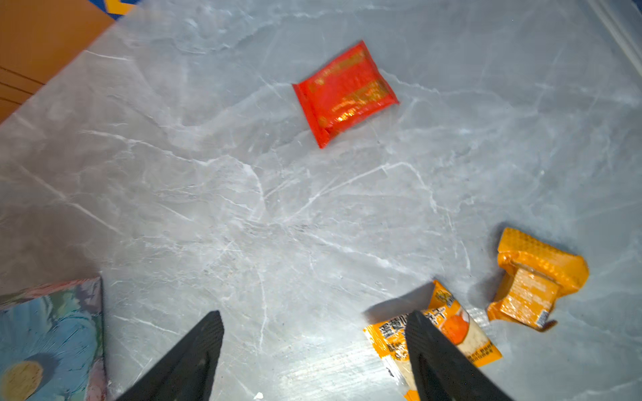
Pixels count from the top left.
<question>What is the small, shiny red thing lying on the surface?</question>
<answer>A red packet</answer>
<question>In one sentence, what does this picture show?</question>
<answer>It shows a few small, brightly coloured packets on a grey marbled surface, with two dark gripper fingers reaching in from the bottom.</answer>
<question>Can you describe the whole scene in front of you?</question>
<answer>I'm looking down at a grey, marble-patterned surface with a red packet, an orange and white packet, and a crumpled orange wrapped item on it. My two dark gripper fingers are at the bottom, one of them over the orange and white packet. At the left edge there is part of an orange-brown object and part of an item with a blue flower pattern.</answer>
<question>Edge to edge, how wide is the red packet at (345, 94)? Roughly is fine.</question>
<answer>4 inches</answer>
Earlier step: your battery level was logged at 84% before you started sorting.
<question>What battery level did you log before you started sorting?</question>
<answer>84%</answer>
